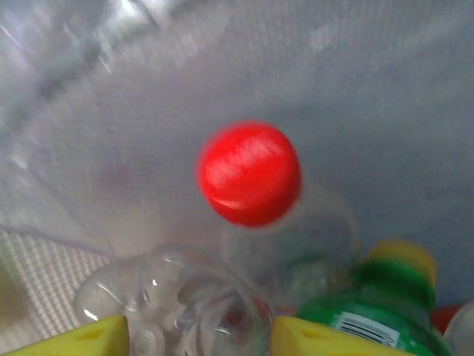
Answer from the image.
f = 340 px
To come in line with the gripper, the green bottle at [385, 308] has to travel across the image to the left.
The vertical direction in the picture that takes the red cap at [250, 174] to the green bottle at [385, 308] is down.
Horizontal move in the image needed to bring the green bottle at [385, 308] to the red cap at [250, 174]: left.
